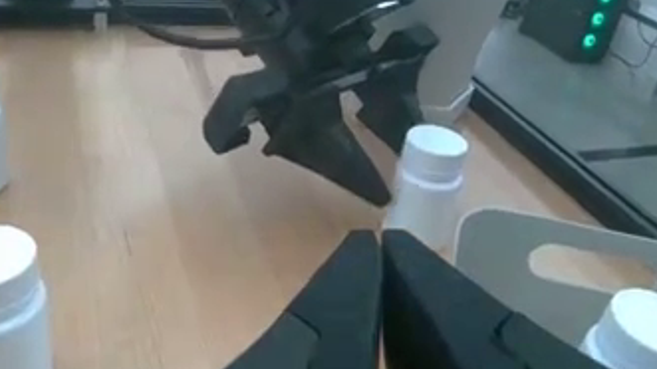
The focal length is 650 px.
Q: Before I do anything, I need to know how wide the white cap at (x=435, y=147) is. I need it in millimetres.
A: 35 mm
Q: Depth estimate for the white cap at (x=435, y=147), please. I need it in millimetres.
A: 367 mm
